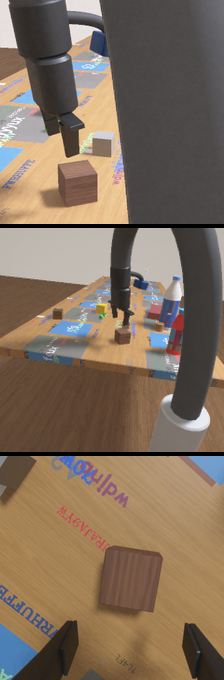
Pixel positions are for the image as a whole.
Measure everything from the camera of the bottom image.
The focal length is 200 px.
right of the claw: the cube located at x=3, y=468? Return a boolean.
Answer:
False
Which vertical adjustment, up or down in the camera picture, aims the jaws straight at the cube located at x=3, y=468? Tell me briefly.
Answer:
Looks like up.
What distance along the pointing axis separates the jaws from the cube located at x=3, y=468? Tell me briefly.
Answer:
Something like 71 mm.
